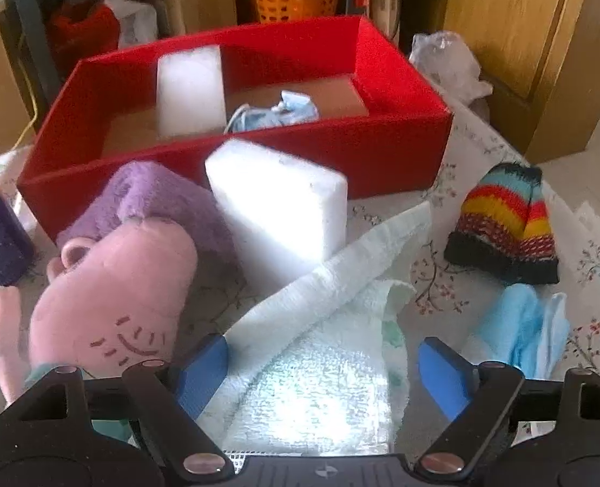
Input: Give me the depth of the pink plush @ 110,302.
Options: 76 mm | 153 mm
Output: 153 mm
Input: Please determine whether the red box @ 381,155 is closer to the camera than the white sponge @ 191,89.
Options: No | Yes
Output: Yes
Input: Has the pale green towel @ 327,324 got more than 200 mm of space between it and the camera?
Options: No | Yes
Output: No
Input: How far is pixel 224,45 from where the picture was taken?
Options: 341 mm | 645 mm
Output: 341 mm
Input: I'm wondering how far the pink plush @ 110,302 is from the pale green towel @ 327,324.
Options: 90 mm | 131 mm
Output: 90 mm
